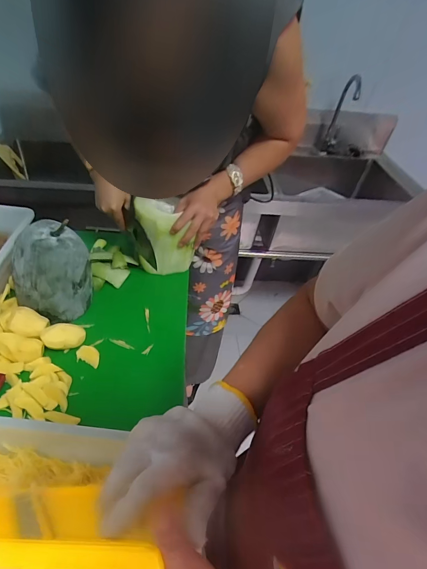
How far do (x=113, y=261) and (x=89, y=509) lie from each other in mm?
586

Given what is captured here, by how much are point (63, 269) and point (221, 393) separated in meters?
0.414

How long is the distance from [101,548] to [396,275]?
277mm

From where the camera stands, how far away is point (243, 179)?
77.7 centimetres

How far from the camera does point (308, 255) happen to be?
1.593 metres

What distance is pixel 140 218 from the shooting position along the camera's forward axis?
73.0 centimetres

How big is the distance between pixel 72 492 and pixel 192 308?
0.834 meters

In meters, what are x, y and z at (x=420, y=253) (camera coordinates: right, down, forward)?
(0.121, -0.012, 0.227)

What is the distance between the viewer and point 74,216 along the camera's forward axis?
130.8cm

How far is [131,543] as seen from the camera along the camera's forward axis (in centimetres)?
18.0

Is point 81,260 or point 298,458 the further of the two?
point 81,260

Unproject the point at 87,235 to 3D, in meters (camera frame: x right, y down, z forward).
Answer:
(-0.361, -0.124, 0.885)

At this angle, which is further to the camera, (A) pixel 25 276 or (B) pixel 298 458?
(A) pixel 25 276

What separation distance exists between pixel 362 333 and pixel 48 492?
0.345 meters

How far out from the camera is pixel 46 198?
3.979 ft

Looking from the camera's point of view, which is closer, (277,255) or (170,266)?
(170,266)

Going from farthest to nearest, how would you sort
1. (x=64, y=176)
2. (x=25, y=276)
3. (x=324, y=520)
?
1. (x=64, y=176)
2. (x=25, y=276)
3. (x=324, y=520)

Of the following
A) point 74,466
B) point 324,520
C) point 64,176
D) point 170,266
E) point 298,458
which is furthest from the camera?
point 64,176

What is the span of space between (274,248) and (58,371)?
1.189 metres

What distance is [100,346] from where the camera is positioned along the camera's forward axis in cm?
57.7

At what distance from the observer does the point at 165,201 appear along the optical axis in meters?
0.799

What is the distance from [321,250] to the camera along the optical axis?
1579 millimetres

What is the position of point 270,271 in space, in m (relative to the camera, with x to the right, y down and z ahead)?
(0.349, -0.038, 2.322)
